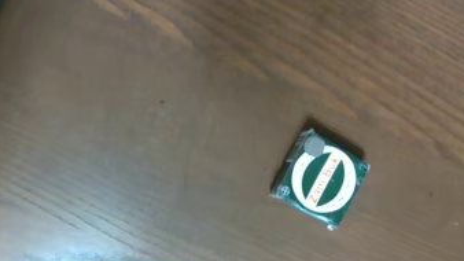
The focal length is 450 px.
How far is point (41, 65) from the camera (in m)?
0.375
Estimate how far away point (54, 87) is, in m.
0.376
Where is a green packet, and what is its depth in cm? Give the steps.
Location: (319, 180)
Endpoints: (285, 159), (354, 197)
Size in pixels = √((354 - 285)² + (197 - 159)²) = 79 px
Real size ≈ 6.7 cm
Distance from the camera = focal length × real size / size in pixels = 450 × 6.7 / 79 = 38.2 cm
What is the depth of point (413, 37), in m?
0.414
